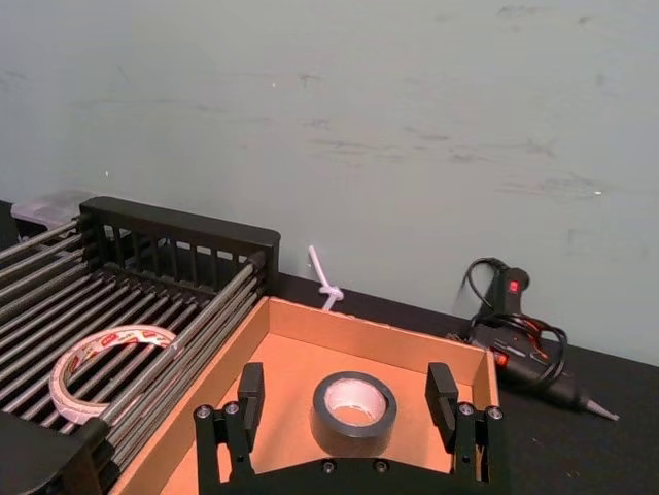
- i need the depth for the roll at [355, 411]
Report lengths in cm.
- 30.5 cm
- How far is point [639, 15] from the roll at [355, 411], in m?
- 0.362 m
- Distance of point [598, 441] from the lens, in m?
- 0.301 m
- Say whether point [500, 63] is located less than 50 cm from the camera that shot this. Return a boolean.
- true
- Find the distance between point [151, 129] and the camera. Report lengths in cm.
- 47.5 cm
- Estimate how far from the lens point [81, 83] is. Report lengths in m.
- 0.480 m
